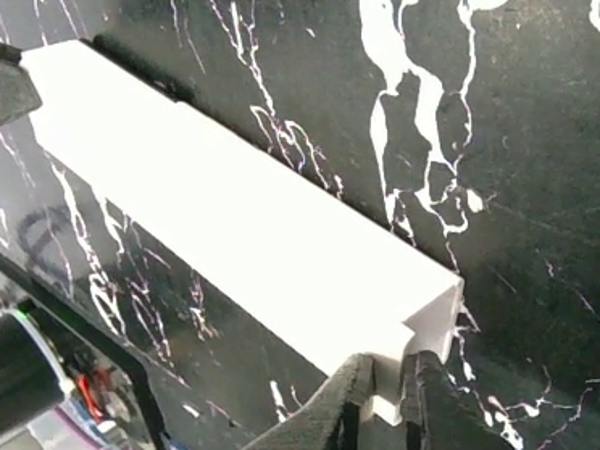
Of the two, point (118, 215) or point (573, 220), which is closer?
point (573, 220)

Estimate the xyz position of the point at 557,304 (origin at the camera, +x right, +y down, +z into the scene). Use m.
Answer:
(0.051, 0.016, 0.132)

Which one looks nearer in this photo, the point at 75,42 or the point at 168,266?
the point at 75,42

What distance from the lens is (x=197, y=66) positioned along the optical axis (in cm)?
19.6

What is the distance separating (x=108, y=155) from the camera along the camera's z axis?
0.200 metres

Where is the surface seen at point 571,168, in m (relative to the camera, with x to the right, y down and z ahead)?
(0.047, -0.010, 0.117)

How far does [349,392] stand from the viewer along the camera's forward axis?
0.116m

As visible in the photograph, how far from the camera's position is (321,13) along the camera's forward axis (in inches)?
5.90

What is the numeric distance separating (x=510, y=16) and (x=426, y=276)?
58 millimetres

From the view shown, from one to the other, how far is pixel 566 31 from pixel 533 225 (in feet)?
0.122

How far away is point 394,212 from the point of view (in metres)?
0.159

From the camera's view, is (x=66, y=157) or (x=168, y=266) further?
(x=168, y=266)

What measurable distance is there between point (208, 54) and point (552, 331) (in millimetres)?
112

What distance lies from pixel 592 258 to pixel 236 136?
102 millimetres

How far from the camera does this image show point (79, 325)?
404 mm

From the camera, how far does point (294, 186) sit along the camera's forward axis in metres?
0.173

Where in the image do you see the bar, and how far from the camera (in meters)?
[225, 212], 0.169 meters

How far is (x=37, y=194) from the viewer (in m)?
0.353
